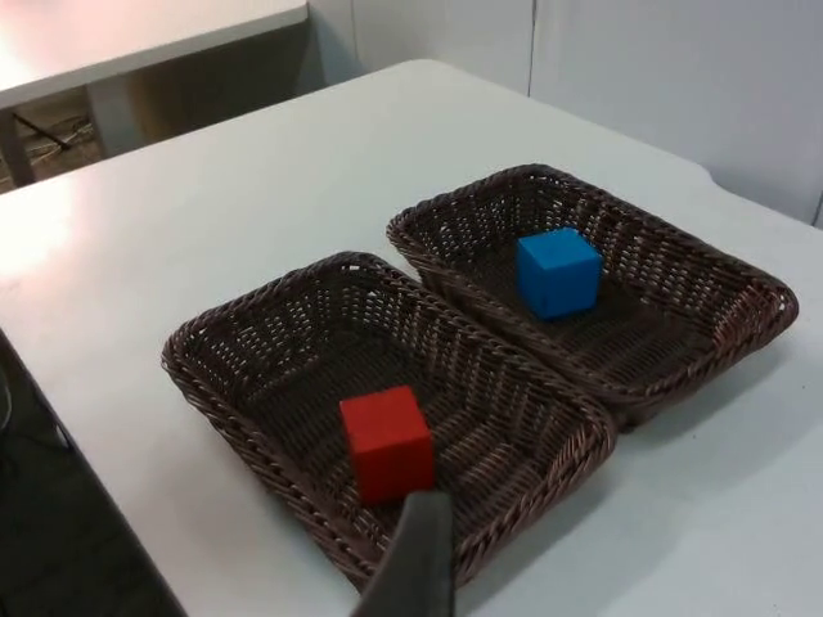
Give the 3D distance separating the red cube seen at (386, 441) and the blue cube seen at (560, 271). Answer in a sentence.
Between the red cube seen at (386, 441) and the blue cube seen at (560, 271), the distance is 0.218 meters.
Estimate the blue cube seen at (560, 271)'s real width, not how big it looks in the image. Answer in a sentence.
Side to side, the width of the blue cube seen at (560, 271) is about 0.070 meters.
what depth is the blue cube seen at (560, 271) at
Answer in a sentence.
The distance between the lens and the blue cube seen at (560, 271) is 0.613 meters.
